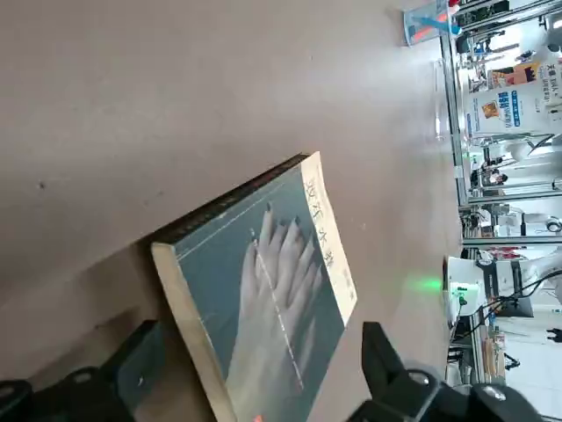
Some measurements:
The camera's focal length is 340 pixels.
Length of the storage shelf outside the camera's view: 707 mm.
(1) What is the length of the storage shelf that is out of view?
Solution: The storage shelf is 707 mm long.
(2) Find the distance between the book at pixel column 271, row 289 and the camera. Answer in m. Reply in plain English.
Solution: Roughly 0.218 metres.
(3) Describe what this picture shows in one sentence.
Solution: A robot's black gripper fingers are spread apart near a book with pale hands on its cover, lying on a smooth brownish surface, with white robotic equipment and signs in the background.
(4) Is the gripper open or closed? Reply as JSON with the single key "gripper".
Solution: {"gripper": "open"}
(5) depth from camera for the spot at pixel column 70, row 82
Answer in m. Reply in plain English.
Solution: It's about 0.147 metres away.
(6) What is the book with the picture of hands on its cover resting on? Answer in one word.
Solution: Table
